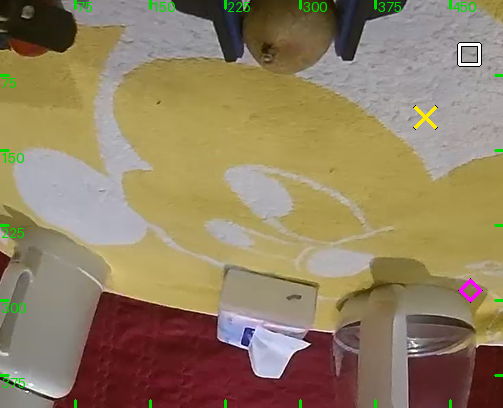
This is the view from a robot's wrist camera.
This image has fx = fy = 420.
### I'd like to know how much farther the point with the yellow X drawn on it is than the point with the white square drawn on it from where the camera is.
40mm

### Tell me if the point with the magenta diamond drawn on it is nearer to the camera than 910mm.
yes

